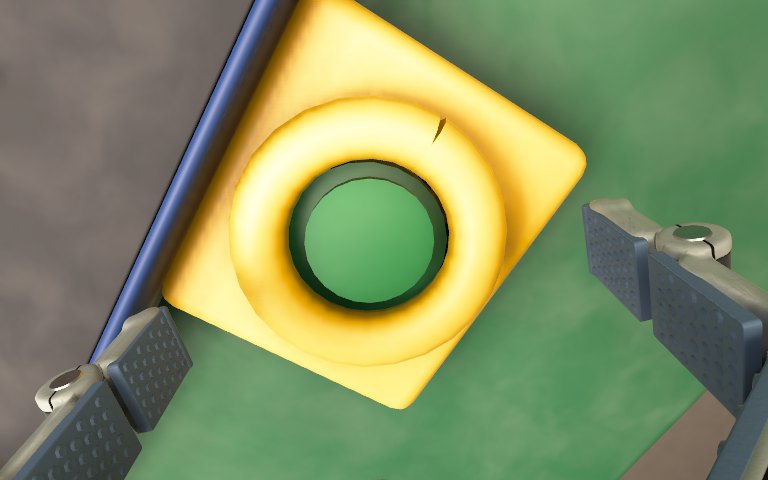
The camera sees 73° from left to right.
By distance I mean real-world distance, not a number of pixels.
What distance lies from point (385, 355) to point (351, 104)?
102 millimetres

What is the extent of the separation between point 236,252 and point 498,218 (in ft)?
0.34

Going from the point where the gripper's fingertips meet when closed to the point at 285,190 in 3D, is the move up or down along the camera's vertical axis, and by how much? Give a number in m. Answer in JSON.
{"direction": "up", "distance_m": 0.035}

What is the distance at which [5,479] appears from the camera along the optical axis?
110 millimetres

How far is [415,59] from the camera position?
0.663 ft

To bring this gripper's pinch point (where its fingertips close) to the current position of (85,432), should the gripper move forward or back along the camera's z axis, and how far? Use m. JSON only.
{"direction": "back", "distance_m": 0.047}

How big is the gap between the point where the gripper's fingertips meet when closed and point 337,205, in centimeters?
4.3

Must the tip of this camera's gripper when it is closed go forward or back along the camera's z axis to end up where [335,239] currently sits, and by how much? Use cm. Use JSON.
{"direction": "forward", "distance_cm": 3.1}

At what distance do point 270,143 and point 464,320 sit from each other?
0.342ft

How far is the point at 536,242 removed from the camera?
0.28m

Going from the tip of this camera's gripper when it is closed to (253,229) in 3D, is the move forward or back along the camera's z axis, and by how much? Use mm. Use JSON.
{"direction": "forward", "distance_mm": 24}

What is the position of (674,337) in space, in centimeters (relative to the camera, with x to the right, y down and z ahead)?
(6.8, 2.3, 12.1)

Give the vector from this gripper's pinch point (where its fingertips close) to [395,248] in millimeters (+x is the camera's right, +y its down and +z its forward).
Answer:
(7, -13, 33)

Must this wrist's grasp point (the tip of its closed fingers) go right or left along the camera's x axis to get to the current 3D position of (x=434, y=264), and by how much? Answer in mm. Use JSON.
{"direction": "right", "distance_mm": 24}

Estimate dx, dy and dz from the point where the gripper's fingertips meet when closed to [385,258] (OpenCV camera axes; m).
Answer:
(0.003, -0.009, 0.034)

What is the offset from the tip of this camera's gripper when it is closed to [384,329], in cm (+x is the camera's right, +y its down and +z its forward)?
(0.3, 2.1, 4.2)

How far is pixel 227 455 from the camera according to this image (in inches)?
12.98

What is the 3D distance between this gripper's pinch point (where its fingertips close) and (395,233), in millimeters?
37

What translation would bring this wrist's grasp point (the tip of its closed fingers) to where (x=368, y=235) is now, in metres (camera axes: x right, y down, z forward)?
(-0.004, -0.018, 0.031)

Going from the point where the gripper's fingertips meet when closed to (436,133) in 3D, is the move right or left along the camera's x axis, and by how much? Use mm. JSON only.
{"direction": "right", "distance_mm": 22}
